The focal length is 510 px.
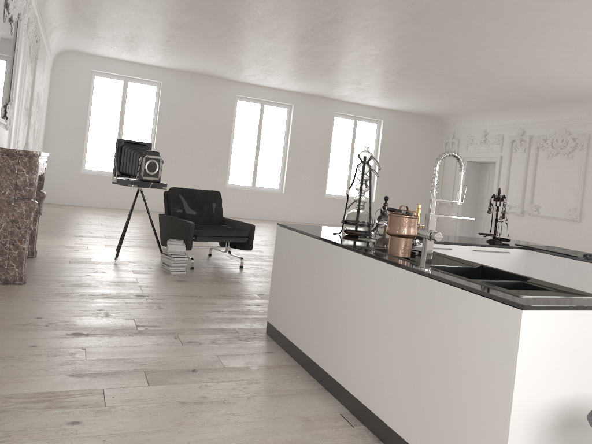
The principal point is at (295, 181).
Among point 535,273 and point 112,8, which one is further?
point 112,8

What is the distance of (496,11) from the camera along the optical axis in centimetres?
693

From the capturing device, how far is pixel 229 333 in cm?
398

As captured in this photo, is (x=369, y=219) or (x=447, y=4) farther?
(x=447, y=4)

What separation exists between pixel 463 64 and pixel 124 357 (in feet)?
28.2

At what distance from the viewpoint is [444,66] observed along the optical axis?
33.3ft

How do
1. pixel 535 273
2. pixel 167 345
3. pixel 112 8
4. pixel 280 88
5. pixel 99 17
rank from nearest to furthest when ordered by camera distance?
pixel 167 345 < pixel 535 273 < pixel 112 8 < pixel 99 17 < pixel 280 88

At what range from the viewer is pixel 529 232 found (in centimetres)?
1343

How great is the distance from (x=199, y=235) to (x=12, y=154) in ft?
7.73

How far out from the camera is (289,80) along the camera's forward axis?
13304 mm

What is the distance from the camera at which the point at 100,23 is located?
385 inches

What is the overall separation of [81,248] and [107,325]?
345 centimetres

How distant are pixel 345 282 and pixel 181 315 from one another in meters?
1.90

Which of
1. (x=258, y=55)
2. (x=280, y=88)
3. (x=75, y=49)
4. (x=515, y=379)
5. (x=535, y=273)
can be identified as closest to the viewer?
(x=515, y=379)

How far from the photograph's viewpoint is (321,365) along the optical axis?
318 centimetres

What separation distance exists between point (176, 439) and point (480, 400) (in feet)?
4.45

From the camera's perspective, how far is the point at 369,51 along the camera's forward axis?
9.65m

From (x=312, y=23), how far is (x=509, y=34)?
10.1 ft

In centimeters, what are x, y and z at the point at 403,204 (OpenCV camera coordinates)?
(352, 76, 1677)

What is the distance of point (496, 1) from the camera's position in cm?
659

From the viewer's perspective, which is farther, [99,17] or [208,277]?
[99,17]

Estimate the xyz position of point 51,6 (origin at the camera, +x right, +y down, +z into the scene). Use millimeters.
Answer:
(-4107, -2926, 8572)

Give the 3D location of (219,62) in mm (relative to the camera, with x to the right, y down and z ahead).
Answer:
(-1805, -2811, 12135)
